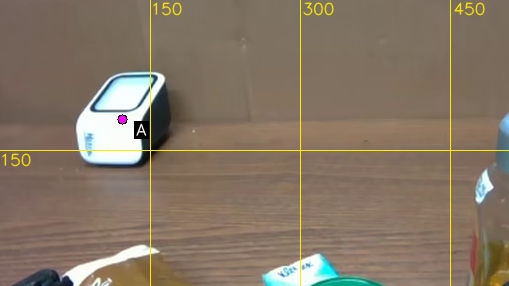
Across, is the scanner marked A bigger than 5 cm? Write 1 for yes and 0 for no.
1

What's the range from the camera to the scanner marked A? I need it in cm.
Somewhere near 53.4 cm.

